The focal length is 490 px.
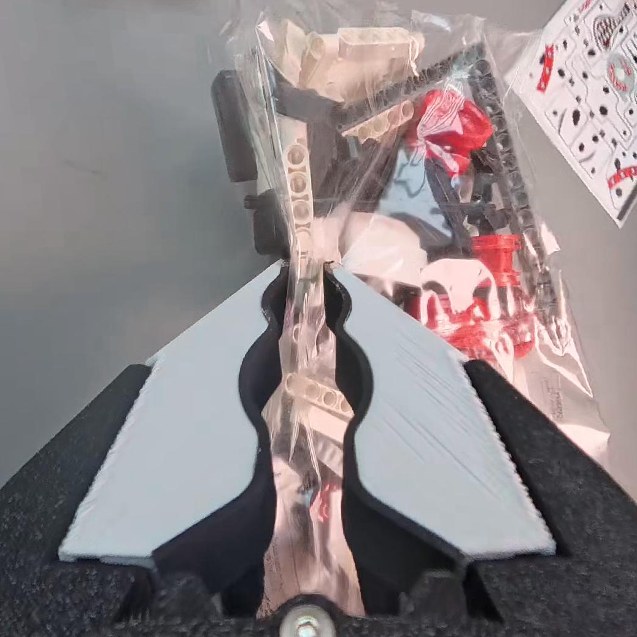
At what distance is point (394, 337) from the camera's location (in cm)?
10.4

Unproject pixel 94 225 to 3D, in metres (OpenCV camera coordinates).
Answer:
(-0.075, -0.030, 0.162)

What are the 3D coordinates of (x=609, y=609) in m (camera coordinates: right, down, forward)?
(0.034, 0.034, 0.058)

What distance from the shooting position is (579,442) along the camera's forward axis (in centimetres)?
23.8

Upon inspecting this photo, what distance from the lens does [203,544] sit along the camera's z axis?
0.07 m

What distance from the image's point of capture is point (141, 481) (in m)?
0.07

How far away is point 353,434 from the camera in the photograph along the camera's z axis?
0.08 metres

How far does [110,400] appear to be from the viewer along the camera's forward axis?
86 millimetres

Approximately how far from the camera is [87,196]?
0.532 ft

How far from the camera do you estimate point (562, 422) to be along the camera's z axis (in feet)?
0.76

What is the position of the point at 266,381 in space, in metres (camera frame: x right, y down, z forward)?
(-0.012, 0.014, 0.107)

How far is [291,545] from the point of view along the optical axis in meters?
0.18
